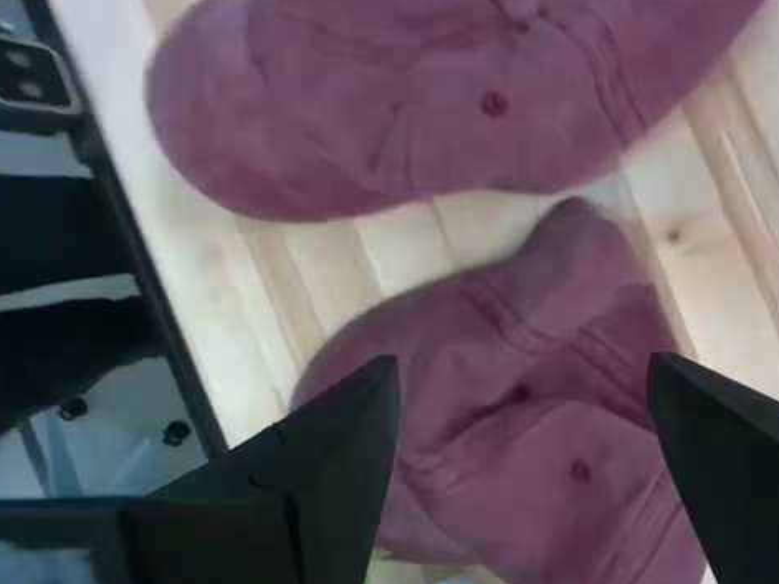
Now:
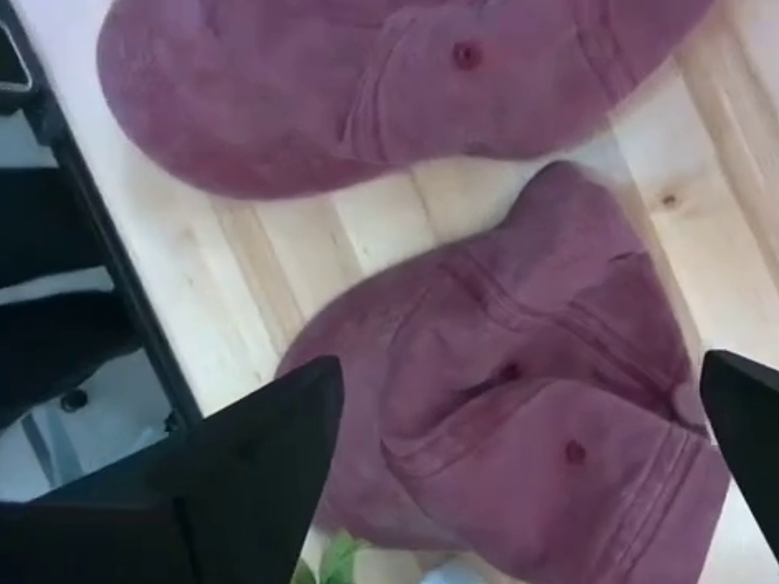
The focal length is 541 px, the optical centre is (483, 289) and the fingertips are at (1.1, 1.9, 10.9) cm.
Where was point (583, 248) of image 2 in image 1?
[593, 278]
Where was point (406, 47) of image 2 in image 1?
[438, 94]
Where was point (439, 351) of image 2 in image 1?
[456, 371]
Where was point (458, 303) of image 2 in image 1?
[476, 326]
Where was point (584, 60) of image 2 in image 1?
[601, 109]
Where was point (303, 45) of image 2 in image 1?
[342, 88]
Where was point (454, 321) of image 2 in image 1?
[471, 343]
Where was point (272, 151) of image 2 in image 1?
[303, 178]
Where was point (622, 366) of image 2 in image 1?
[627, 390]
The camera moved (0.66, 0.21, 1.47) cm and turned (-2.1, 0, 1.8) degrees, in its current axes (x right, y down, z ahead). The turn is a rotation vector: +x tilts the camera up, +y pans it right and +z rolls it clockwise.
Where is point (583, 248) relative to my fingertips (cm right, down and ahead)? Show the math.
Same point in image 1: (593, 278)
Lens distortion: small, but the point shifts too little to triangulate reliably
Depth by eye: about 18.9 cm
Right of the camera = (x - centre x) * depth / focal length = (583 - 483) * 18.9 / 541 = 3.5 cm
Down from the camera = (y - centre y) * depth / focal length = (248 - 289) * 18.9 / 541 = -1.4 cm
Offset = (right, down, depth) - fingertips = (3.5, -1.4, 18.9) - (1.1, 1.9, 10.9) = (2.4, -3.3, 8.0) cm
Would the fingertips close on that exact spot? no
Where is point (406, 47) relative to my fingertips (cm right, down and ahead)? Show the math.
Same point in image 1: (438, 94)
Lens distortion: small
With the camera's turn undone = (438, 94) rotated by (2.1, 0, -1.8) degrees = (431, 73)
Parallax in y = 73 - 47 = 26 px
Pixels from centre = 73 - 289 = -216 px
Depth = (focal length * move down - pixels from centre * move ahead) / parallax = (541 * 0.21 - (-216) * 1.47) / 26 = (113.61 - (-317.52)) / 26 = 431.13 / 26 = 16.6 cm
Right of the camera = (x - centre x) * depth / focal length = (406 - 483) * 16.6 / 541 = -2.4 cm
Down from the camera = (y - centre y) * depth / focal length = (47 - 289) * 16.6 / 541 = -7.4 cm
Offset = (right, down, depth) - fingertips = (-2.4, -7.4, 16.6) - (1.1, 1.9, 10.9) = (-3.5, -9.3, 5.7) cm
Would the fingertips close on that exact spot? no
